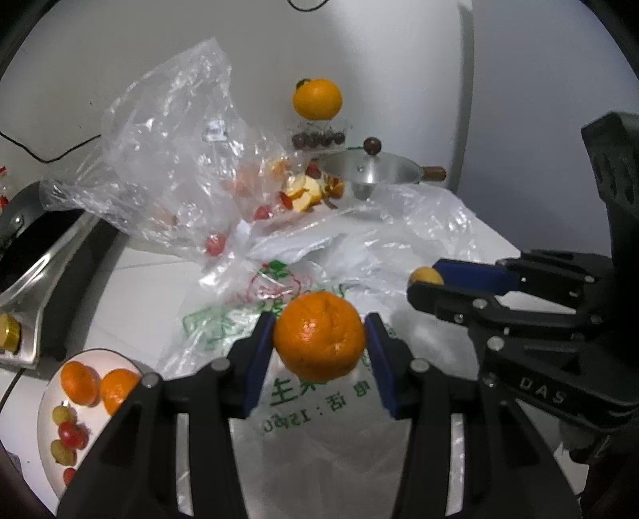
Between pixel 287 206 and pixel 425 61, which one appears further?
pixel 425 61

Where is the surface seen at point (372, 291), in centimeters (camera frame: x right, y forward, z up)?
(5.4, 23.5, -3.3)

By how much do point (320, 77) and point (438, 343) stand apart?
0.579m

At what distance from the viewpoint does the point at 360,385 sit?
16.6 cm

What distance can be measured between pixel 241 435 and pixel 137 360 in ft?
0.421

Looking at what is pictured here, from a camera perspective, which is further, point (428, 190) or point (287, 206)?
point (287, 206)

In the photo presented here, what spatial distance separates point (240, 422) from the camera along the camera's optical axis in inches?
5.48

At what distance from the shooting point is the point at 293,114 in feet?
1.638

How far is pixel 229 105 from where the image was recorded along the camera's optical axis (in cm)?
25.5

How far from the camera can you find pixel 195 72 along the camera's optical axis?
19.7 centimetres

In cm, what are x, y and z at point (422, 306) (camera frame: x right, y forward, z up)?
(6.1, 13.0, -2.8)

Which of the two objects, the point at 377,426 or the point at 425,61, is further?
the point at 425,61

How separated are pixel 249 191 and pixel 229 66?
0.179 metres

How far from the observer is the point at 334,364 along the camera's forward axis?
96mm

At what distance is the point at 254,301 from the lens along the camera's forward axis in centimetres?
21.5

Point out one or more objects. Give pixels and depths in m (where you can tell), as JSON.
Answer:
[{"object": "white plate", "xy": [46, 435]}, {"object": "printed plastic bag", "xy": [315, 395], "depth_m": 0.161}, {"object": "orange mandarin", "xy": [319, 335], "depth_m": 0.097}]

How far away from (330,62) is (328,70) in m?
0.024

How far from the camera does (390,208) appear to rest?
0.207 m
